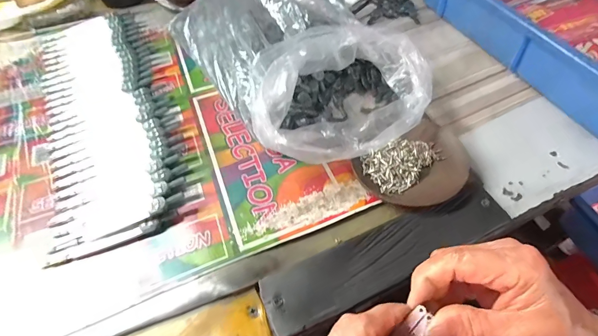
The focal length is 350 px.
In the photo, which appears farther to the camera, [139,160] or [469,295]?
[139,160]

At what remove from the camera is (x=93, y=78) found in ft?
1.493

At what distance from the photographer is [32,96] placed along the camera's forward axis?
0.455 metres

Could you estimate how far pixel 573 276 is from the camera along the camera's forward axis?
45.9 centimetres

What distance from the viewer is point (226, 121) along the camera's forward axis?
0.412 metres

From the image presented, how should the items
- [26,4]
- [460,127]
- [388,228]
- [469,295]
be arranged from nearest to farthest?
[469,295] → [388,228] → [460,127] → [26,4]

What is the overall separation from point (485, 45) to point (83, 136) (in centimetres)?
51.7

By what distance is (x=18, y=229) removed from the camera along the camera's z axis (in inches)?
13.66

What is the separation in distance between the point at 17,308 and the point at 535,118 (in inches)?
20.67

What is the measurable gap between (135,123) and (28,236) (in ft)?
0.457

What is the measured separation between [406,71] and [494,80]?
135 millimetres

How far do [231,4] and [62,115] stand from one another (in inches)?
9.17

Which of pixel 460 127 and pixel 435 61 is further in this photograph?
pixel 435 61

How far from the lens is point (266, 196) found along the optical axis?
349 mm

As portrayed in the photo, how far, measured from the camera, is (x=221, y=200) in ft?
1.150

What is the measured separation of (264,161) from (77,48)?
32.5cm

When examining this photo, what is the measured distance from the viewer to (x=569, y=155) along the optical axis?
0.351 meters

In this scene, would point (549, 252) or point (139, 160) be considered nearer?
point (139, 160)

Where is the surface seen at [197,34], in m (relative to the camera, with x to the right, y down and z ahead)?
(-0.128, -0.171, 0.452)

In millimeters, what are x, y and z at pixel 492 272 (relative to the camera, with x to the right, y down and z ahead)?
(114, 61, 197)

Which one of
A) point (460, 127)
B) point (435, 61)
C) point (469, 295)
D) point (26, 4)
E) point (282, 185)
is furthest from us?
point (26, 4)

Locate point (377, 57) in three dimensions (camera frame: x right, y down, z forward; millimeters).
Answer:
(96, -134, 407)

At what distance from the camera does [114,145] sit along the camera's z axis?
15.19 inches
